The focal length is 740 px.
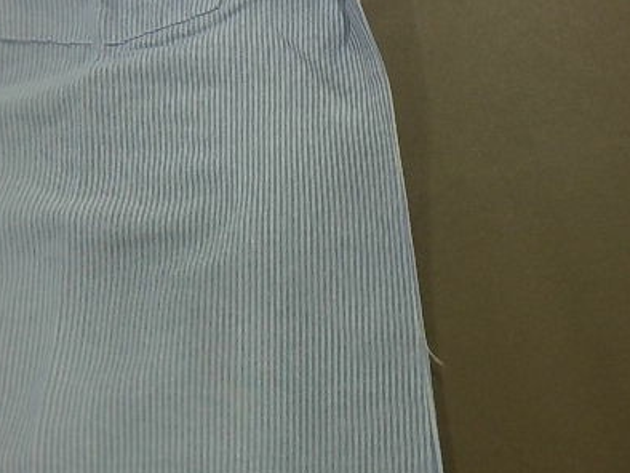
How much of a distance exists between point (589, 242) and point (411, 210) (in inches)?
2.94

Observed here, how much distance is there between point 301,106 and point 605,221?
0.468ft

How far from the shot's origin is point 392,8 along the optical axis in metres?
0.349

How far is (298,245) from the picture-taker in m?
0.314

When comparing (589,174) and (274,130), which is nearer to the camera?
(589,174)

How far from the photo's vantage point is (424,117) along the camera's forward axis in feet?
1.073

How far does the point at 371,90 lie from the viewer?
13.05 inches

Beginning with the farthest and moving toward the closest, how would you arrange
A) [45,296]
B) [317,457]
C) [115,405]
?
[45,296] > [115,405] > [317,457]

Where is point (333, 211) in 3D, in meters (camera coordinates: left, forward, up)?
(-0.008, 0.316, 0.011)

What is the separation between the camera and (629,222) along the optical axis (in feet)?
0.960

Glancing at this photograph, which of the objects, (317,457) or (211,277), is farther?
(211,277)

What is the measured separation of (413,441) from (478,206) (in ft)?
0.328

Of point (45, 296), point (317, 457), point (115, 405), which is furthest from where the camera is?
point (45, 296)

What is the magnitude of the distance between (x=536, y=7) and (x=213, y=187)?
171 millimetres

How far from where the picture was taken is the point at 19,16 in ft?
1.251

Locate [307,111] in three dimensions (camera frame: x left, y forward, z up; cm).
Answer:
(0.3, 33.5, 5.7)

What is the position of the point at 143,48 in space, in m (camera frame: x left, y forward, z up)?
(0.082, 0.363, 0.090)

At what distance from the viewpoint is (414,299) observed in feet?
0.976

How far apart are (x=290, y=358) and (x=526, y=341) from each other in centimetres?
9.4

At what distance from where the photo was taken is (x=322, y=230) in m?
0.314

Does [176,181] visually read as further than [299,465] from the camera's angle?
Yes

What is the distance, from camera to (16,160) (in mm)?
356

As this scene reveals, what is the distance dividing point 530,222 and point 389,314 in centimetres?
7.0
